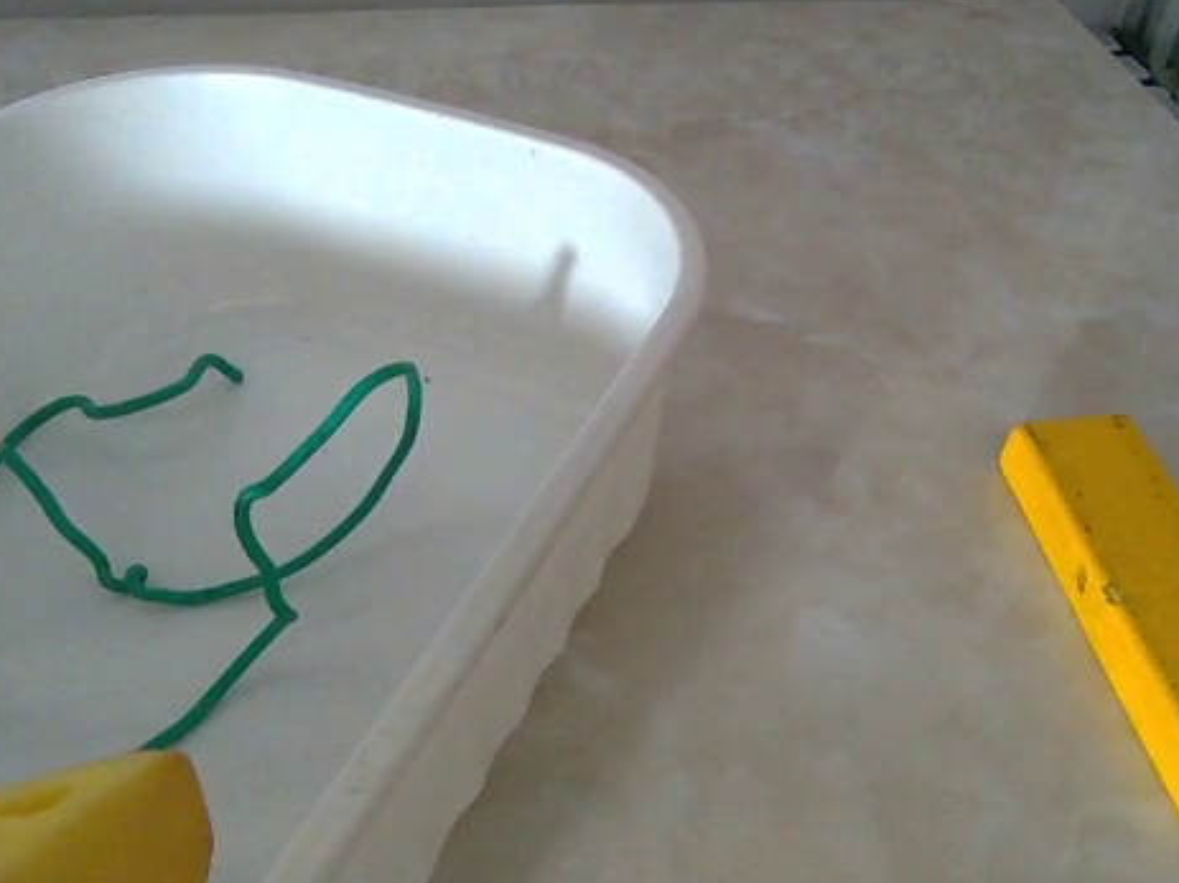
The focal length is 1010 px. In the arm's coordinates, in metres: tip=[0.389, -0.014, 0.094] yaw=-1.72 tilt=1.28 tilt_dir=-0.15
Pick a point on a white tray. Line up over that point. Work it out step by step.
White tray: pixel (113, 230)
Where the gripper would land: below the image
Gap right in the image ≈ -0.142 m
Gap up in the image ≈ 0.167 m
Image right, in the arm's axes = (cos(yaw), sin(yaw)) = (cos(-1.72), sin(-1.72)) = (-0.149, -0.989)
Image up, in the arm's axes = (-sin(yaw), cos(yaw)) = (0.989, -0.149)
Move = gap right × image right + gap up × image up = -0.142 × (-0.149, -0.989) + 0.167 × (0.989, -0.149) = (0.186, 0.116) m
Target = tip + move = (0.389, -0.014) + (0.186, 0.116) = (0.575, 0.102) m
Length of the move = √(0.186² + 0.116²) = 0.219 m
Lined up already (within 0.02 m)? 0.219 ≥ 0.02, so no
